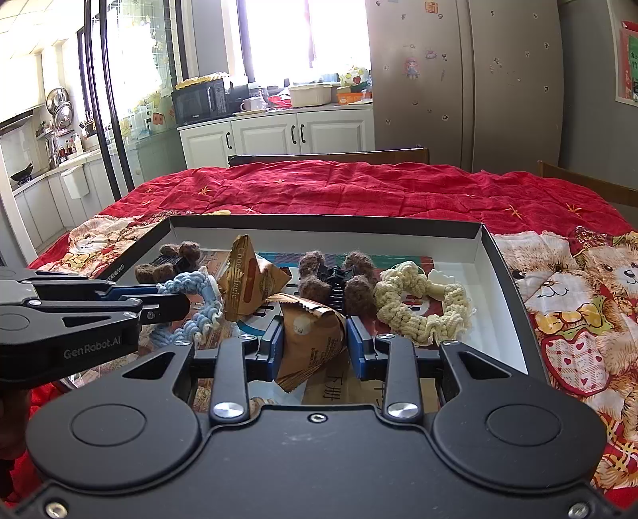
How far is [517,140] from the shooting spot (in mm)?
1022

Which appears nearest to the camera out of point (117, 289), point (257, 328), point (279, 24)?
point (117, 289)

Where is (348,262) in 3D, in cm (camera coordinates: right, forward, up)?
(2.2, 20.6, -0.8)

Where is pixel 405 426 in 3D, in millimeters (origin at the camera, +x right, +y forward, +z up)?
(18, 50, -35)

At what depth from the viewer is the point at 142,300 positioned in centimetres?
15.7

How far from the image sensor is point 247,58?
6.185 ft

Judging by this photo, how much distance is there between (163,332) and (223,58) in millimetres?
2319

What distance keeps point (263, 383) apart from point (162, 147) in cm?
217.5

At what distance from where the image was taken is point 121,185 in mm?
1577

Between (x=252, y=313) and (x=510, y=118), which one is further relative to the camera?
(x=510, y=118)

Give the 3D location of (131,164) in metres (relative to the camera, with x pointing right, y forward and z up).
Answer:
(-1.211, 1.618, 0.568)

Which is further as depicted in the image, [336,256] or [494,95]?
[494,95]

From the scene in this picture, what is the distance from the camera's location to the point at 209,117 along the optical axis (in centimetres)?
174.7

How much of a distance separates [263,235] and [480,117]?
119.8cm

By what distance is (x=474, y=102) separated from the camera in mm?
1010

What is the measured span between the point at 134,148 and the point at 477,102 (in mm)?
1978

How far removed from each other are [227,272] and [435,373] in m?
0.157

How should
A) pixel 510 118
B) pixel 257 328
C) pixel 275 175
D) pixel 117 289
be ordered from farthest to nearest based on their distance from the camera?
1. pixel 510 118
2. pixel 275 175
3. pixel 257 328
4. pixel 117 289

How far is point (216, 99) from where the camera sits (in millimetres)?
1657

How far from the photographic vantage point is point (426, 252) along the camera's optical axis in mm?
243

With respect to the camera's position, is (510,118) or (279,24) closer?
(510,118)

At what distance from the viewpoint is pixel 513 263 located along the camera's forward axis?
231 millimetres
